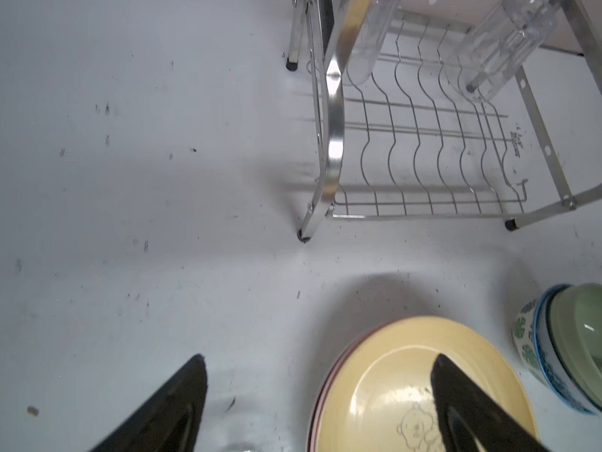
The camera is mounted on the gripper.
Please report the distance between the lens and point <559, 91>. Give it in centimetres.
Close to 46.1 centimetres.
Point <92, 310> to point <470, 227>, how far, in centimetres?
approx 43.8 centimetres
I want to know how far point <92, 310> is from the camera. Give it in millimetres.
242 millimetres, roughly.
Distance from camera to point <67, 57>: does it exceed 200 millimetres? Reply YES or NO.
YES
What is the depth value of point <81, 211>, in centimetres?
About 26.1 centimetres.
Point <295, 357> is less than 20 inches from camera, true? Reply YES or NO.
YES
